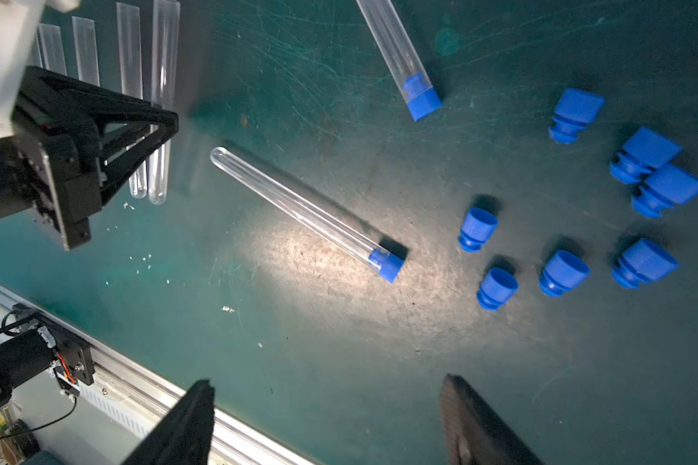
[INFO] wrist-cam vertical offset from the tool axis to the small bright-blue plastic stopper at 478,226: 9 mm up
[INFO] axial distance tip to the blue stopper at 563,274: 67 mm
[INFO] gripper advance to level with the small bright-blue plastic stopper at 478,226: 87 mm
[INFO] L/R offset from the jaws to the blue stopper at 563,274: 118 mm to the right
[INFO] the small bright-blue plastic stopper at 478,226 L-R distance from jaws: 81 mm to the right
